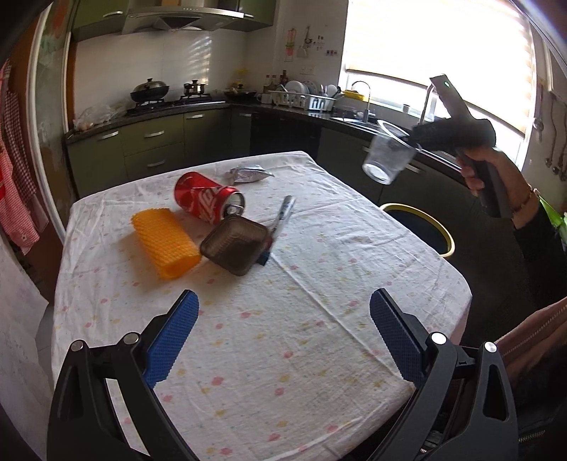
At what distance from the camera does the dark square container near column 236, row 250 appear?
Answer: 25.5 centimetres.
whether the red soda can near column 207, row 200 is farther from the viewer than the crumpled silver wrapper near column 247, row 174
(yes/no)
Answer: No.
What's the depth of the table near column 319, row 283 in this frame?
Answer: 25.8 centimetres.
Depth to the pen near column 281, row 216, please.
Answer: 30.9 centimetres.
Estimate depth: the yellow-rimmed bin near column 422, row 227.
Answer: 55.0 centimetres.
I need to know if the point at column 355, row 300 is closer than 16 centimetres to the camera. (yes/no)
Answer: No.
